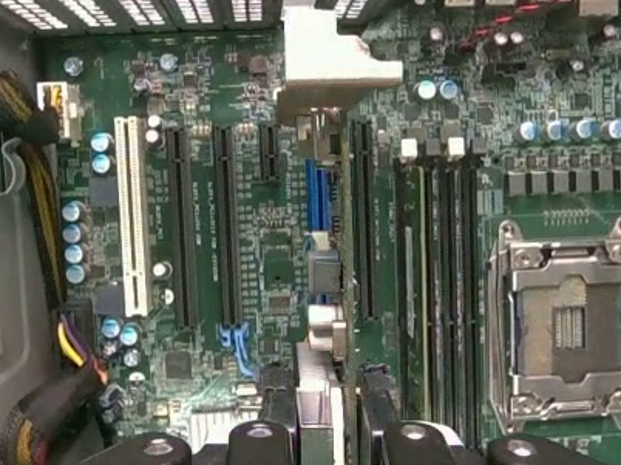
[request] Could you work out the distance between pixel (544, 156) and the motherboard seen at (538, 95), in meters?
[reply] approx. 0.03m
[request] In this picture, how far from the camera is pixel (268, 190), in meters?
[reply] approx. 0.27m
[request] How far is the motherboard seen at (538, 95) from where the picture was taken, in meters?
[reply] approx. 0.28m
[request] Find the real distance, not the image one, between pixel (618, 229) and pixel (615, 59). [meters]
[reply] approx. 0.08m
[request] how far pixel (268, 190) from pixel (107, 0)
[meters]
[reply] approx. 0.10m
